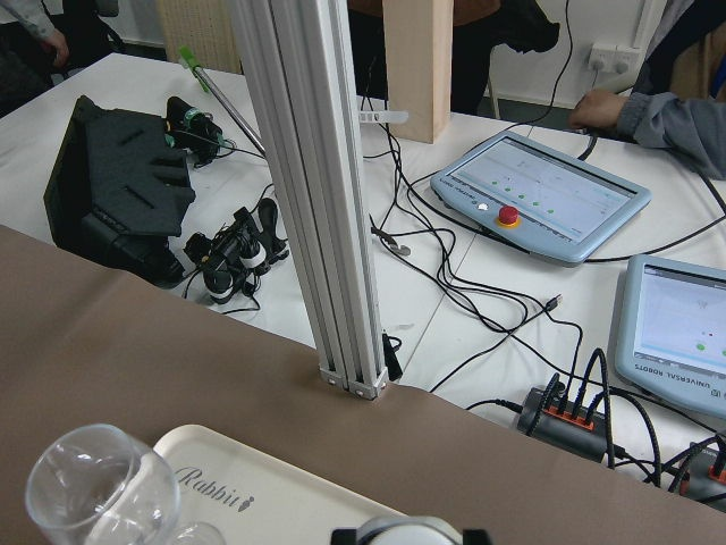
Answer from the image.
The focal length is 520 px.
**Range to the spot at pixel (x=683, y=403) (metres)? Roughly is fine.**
0.59m

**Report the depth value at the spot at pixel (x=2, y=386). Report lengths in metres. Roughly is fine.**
0.60m

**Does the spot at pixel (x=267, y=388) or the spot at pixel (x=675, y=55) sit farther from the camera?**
the spot at pixel (x=675, y=55)

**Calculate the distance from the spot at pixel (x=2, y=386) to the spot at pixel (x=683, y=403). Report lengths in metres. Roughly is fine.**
0.78m

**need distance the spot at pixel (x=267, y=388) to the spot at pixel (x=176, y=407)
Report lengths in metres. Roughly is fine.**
0.10m

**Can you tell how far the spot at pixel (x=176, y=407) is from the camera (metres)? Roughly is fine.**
0.56m

